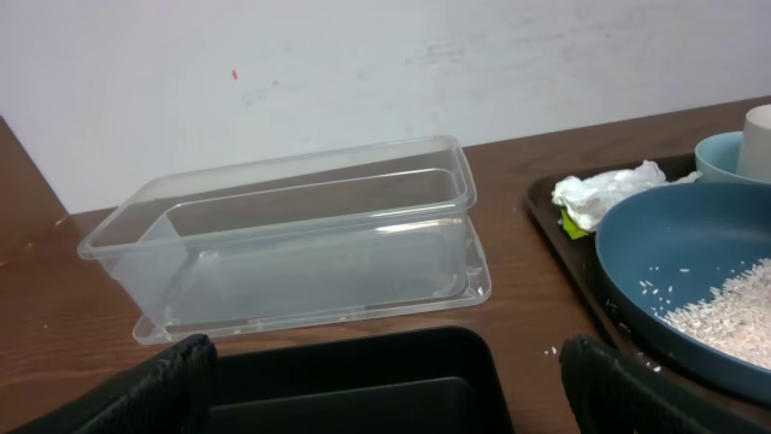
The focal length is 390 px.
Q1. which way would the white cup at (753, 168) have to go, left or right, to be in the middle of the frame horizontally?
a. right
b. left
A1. b. left

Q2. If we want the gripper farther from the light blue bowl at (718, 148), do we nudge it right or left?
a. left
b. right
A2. a. left

